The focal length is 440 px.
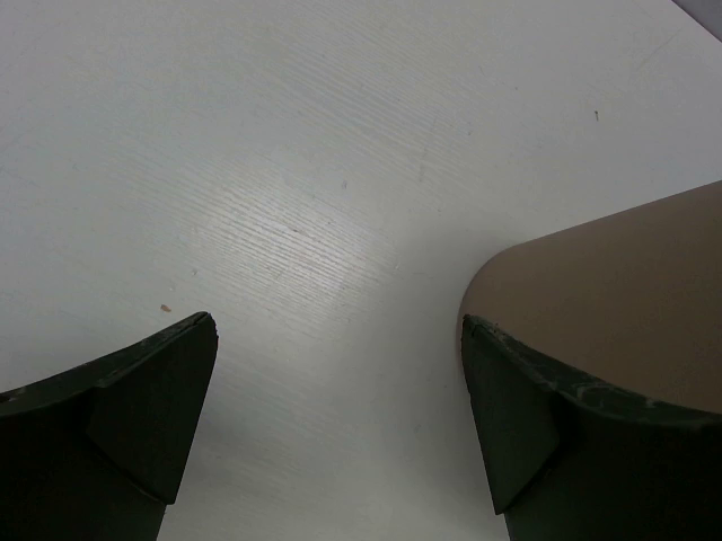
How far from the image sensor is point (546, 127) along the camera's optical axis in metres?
0.392

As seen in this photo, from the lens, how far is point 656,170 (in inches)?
16.85

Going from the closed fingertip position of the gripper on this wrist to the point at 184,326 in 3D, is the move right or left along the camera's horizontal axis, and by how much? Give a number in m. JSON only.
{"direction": "left", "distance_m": 0.043}

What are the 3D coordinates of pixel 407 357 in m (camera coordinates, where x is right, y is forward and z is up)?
(0.042, 0.335, -0.063)

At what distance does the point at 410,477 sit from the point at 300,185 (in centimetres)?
23.0

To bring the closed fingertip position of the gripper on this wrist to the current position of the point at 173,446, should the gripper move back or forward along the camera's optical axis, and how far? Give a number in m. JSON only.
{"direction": "back", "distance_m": 0.035}

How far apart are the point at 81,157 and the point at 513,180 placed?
1.068ft

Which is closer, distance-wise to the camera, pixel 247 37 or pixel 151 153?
pixel 151 153

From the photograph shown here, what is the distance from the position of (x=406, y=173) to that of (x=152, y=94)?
0.189 meters

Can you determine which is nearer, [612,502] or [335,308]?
[612,502]

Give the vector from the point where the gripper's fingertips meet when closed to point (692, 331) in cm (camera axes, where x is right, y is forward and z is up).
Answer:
(13.2, 1.3, -0.5)

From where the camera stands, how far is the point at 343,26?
342 mm

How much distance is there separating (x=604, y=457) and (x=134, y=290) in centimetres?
28.3

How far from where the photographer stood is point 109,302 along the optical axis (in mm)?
279

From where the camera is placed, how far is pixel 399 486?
1.066ft

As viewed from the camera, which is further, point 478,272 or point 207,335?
point 478,272

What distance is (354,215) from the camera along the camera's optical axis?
331mm

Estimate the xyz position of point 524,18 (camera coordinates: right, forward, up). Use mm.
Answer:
(155, 396, 231)

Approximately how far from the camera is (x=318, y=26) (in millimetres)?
336

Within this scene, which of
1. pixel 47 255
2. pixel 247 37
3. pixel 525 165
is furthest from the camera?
pixel 525 165

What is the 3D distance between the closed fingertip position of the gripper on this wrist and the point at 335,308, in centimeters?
17.2

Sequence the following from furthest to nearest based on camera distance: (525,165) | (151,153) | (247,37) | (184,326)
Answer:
1. (525,165)
2. (247,37)
3. (151,153)
4. (184,326)

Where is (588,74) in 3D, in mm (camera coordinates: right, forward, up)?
(222, 412, 188)

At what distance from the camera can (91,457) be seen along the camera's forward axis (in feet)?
0.261

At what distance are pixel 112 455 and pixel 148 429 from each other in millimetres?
15

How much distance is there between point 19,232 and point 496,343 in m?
0.290

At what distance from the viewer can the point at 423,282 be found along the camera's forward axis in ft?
1.127
